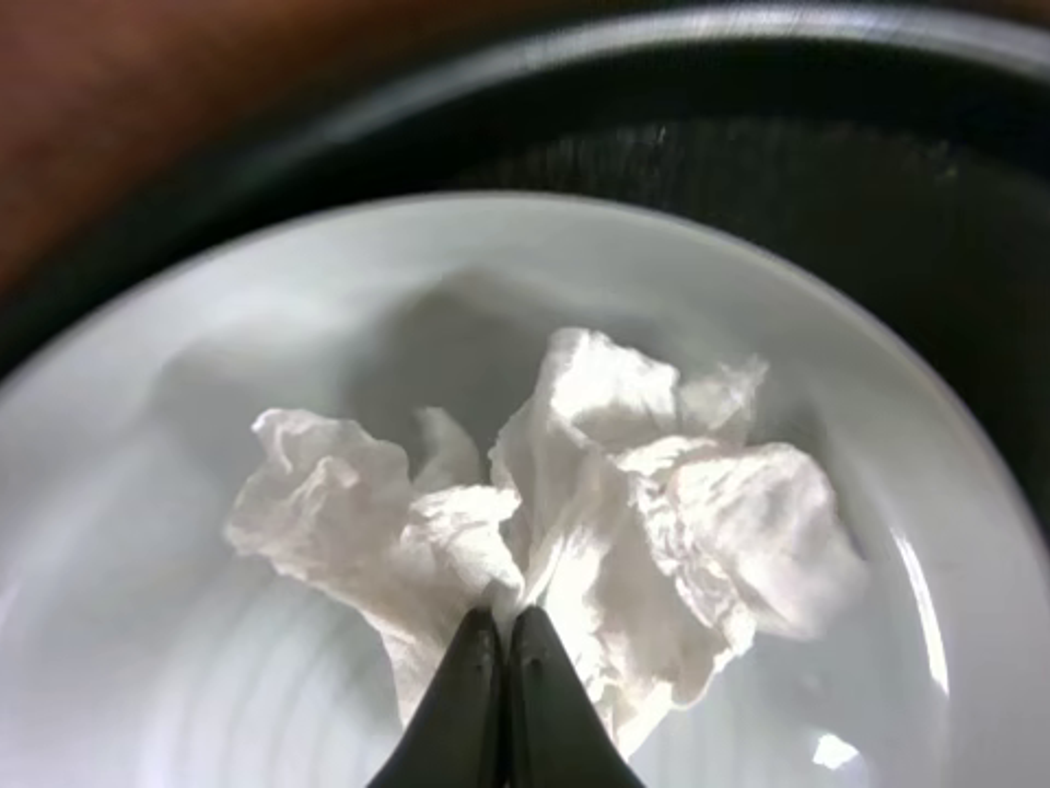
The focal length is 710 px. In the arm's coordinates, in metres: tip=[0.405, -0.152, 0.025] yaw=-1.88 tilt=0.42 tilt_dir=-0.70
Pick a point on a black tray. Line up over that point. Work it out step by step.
Black tray: at (941, 152)
Going straight down, the gripper lands at: (478, 575)
Gap right in the picture ≈ 0.086 m
Gap up in the picture ≈ 0.077 m
Picture right, in the arm's axes = (cos(yaw), sin(yaw)) = (cos(-1.88), sin(-1.88)) = (-0.304, -0.953)
Picture up, in the arm's axes = (-sin(yaw), cos(yaw)) = (0.953, -0.304)
Move = gap right * picture right + gap up * picture up = 0.086 * (-0.304, -0.953) + 0.077 * (0.953, -0.304) = (0.047, -0.105) m
Target = tip + move = (0.405, -0.152) + (0.047, -0.105) = (0.452, -0.257) m
Length of the move = sqrt(0.047^2 + (-0.105)^2) = 0.115 m
Lined up to begin with (within 0.02 m)? 0.115 >= 0.02, so no
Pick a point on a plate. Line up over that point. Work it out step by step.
Plate: at (62, 649)
Going straight down, the gripper lands at: (478, 575)
Gap right in the picture ≈ -0.067 m
Gap up in the picture ≈ -0.009 m
Picture right, in the arm's axes = (cos(yaw), sin(yaw)) = (cos(-1.88), sin(-1.88)) = (-0.304, -0.953)
Picture up, in the arm's axes = (-sin(yaw), cos(yaw)) = (0.953, -0.304)
Move = gap right * picture right + gap up * picture up = -0.067 * (-0.304, -0.953) + (-0.009) * (0.953, -0.304) = (0.012, 0.067) m
Target = tip + move = (0.405, -0.152) + (0.012, 0.067) = (0.417, -0.085) m
Length of the move = sqrt(0.012^2 + 0.067^2) = 0.068 m
Lined up to begin with (within 0.02 m)? 0.068 >= 0.02, so no
